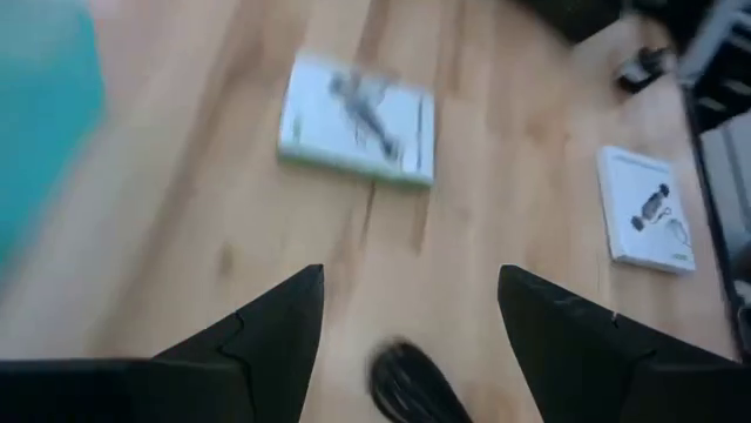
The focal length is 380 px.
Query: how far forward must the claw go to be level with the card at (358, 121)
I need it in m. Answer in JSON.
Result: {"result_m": 0.189}
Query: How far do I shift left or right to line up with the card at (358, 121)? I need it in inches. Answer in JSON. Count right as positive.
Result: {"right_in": -1.0}
